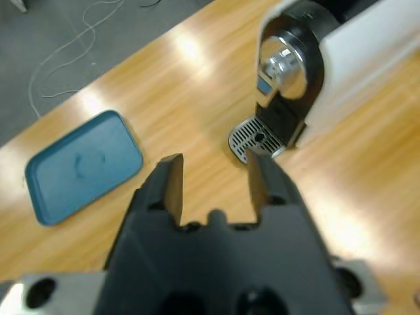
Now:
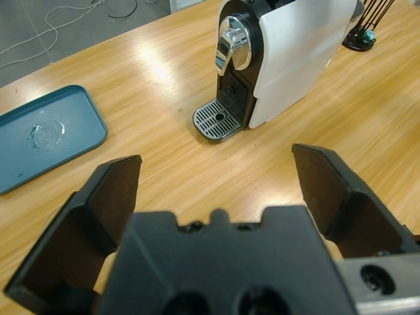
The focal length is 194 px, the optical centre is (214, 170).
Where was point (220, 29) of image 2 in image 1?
[262, 49]
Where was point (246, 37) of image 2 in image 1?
[298, 63]
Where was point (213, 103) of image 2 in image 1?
[251, 120]
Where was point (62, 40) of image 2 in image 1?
[100, 39]
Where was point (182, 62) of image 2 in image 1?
[218, 67]
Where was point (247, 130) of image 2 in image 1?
[293, 150]
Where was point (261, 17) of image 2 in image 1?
[323, 39]
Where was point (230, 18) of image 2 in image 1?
[274, 39]
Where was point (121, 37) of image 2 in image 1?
[150, 46]
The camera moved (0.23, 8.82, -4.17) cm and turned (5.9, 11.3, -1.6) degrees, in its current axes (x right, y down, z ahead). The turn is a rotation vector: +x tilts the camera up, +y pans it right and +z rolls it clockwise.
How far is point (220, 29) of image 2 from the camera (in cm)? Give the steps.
Match in image 1: (262, 49)
Lens distortion: small
With the camera's turn undone = (262, 49) rotated by (-5.9, -11.3, 1.6) degrees = (224, 79)
Shift in y = 79 - 29 = 50 px
Pixels from centre = 79 - 170 = -91 px
Depth = (focal length · move down - pixels from centre · move ahead) / shift = (194 · 8.82 - (-91) · (-4.17)) / 50 = (1711.08 - 379.47) / 50 = 1331.61 / 50 = 26.6 cm
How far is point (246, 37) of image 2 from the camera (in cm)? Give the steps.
Match in image 1: (298, 63)
Lens distortion: small
With the camera's turn undone = (298, 63) rotated by (-5.9, -11.3, 1.6) degrees = (255, 95)
Shift in y = 95 - 37 = 58 px
Pixels from centre = 95 - 170 = -75 px
Depth = (focal length · move down - pixels from centre · move ahead) / shift = (194 · 8.82 - (-75) · (-4.17)) / 58 = (1711.08 - 312.75) / 58 = 1398.33 / 58 = 24.1 cm
